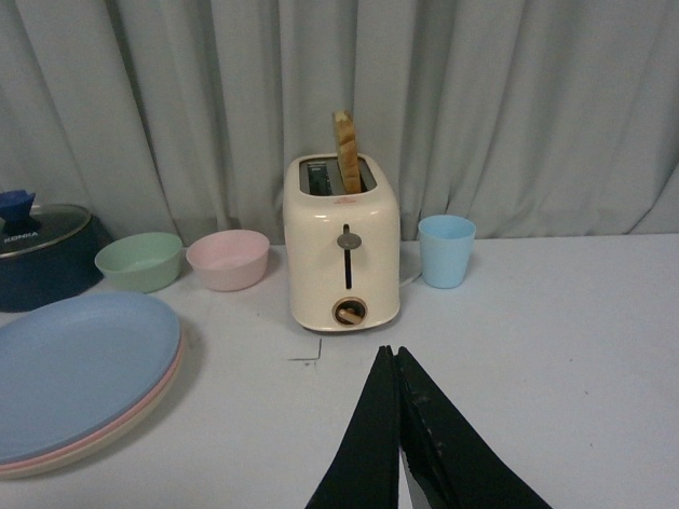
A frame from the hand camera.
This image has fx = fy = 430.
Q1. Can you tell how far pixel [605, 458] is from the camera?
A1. It's 36.5 centimetres away.

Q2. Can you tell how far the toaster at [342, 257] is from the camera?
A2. It's 45.4 centimetres away.

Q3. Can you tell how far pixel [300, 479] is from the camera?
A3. It's 35.1 centimetres away.

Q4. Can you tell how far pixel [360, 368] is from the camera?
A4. It's 46.3 centimetres away.

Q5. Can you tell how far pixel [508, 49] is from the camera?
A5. It's 53.9 centimetres away.

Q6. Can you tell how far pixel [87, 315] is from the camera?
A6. It's 52.9 centimetres away.

